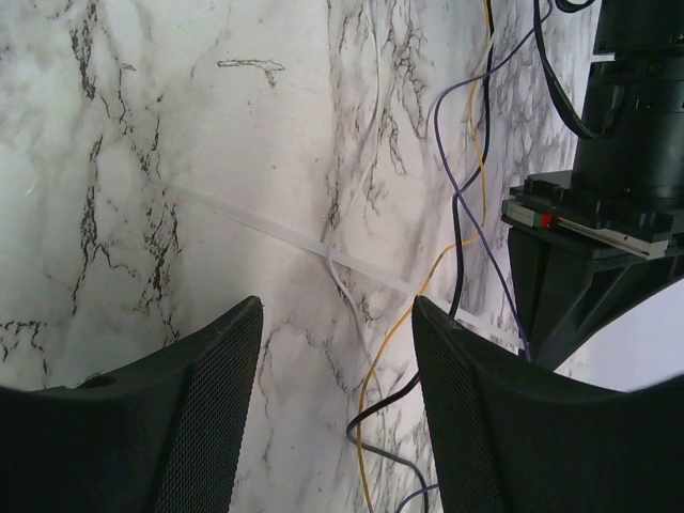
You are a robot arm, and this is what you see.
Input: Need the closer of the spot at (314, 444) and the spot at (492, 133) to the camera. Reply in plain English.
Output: Of the spot at (314, 444) and the spot at (492, 133), the camera is closer to the spot at (314, 444).
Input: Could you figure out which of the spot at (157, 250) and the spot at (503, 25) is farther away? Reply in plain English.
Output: In this photo, of the spot at (157, 250) and the spot at (503, 25), the more distant one is the spot at (503, 25).
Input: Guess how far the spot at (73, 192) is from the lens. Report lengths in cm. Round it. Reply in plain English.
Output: The depth of the spot at (73, 192) is 11 centimeters.
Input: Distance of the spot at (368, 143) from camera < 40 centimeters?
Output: Yes
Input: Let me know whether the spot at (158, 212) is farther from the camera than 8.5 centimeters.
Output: Yes
